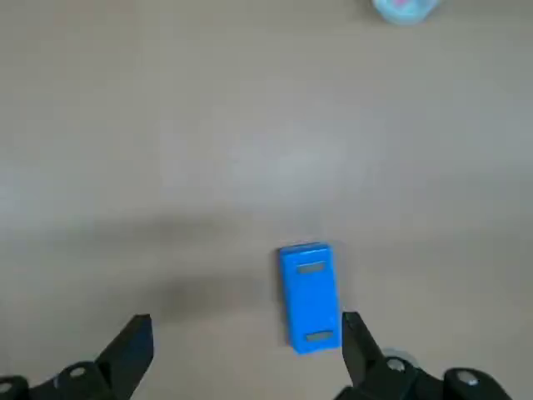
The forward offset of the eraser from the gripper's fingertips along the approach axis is 7.0 inches.
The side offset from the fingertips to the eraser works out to 2.1 inches to the right.
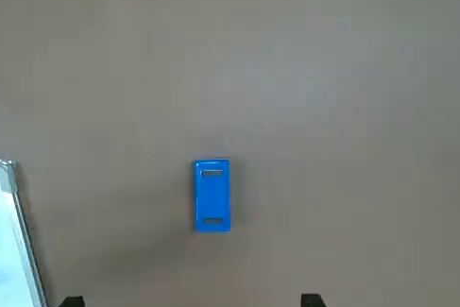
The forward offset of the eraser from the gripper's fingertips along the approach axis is 15.1 inches.
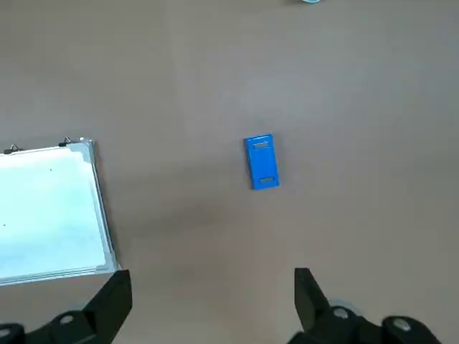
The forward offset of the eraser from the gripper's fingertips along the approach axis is 16.3 inches.
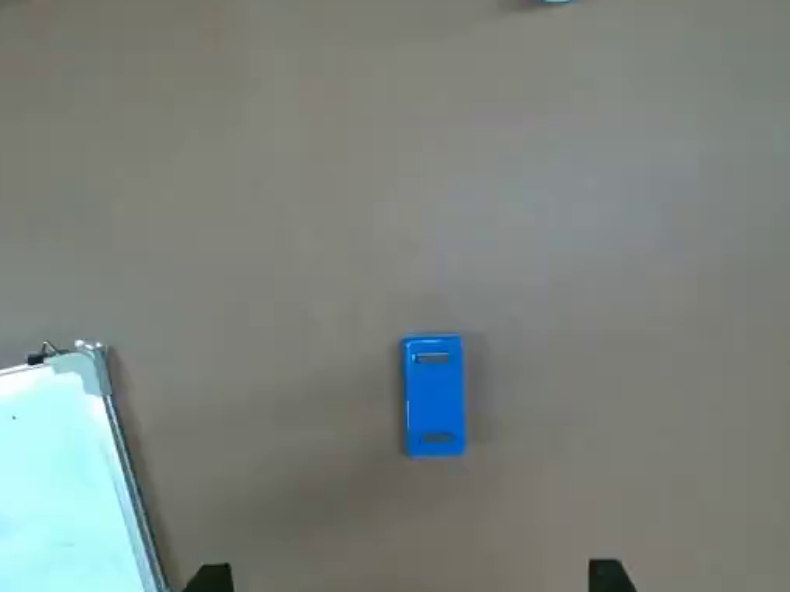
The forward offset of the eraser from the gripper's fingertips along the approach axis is 15.1 inches.
